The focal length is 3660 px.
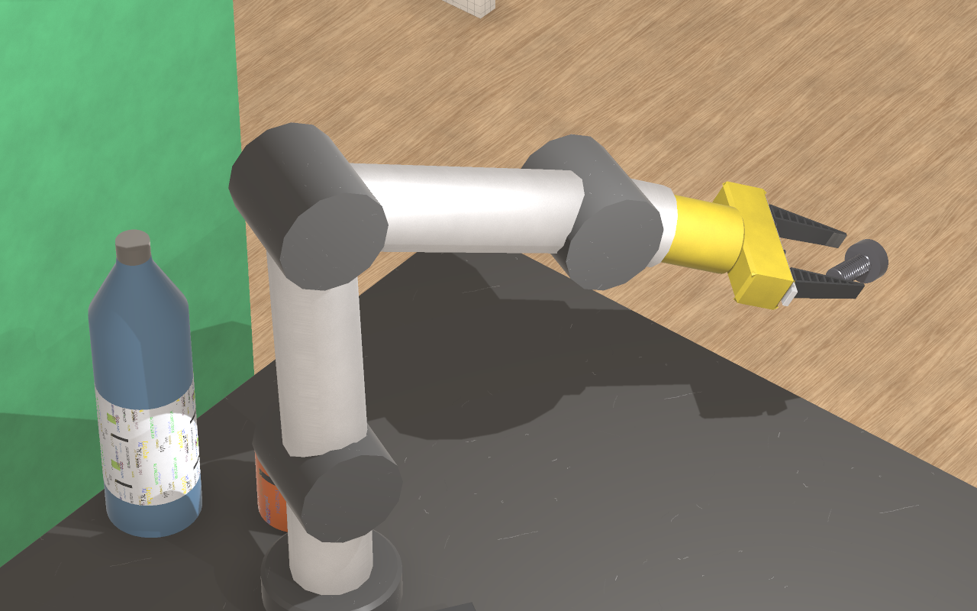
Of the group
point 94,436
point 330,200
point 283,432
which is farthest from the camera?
point 94,436

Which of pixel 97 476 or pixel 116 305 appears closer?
pixel 116 305

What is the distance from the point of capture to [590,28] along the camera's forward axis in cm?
520.9

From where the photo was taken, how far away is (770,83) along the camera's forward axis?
5.108 meters

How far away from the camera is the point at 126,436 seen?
323.7 cm

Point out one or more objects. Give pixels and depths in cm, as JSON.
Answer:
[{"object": "bolt", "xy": [862, 263], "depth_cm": 331.1}]

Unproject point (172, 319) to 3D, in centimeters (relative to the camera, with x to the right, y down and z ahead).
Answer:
(-27.5, 1.2, 317.4)

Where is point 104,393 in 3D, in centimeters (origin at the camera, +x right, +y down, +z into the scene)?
(-33.8, 7.8, 322.0)

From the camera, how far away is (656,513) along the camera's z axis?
3337 millimetres

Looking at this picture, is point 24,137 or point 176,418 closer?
point 176,418

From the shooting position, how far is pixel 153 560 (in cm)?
329.1

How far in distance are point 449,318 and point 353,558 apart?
16.68 inches

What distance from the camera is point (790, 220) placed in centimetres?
330.5

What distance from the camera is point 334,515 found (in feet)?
10.241

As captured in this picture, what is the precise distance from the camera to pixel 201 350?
3.965 metres

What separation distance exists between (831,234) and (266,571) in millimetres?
597

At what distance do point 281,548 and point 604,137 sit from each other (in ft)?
6.066

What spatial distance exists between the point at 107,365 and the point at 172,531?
201mm
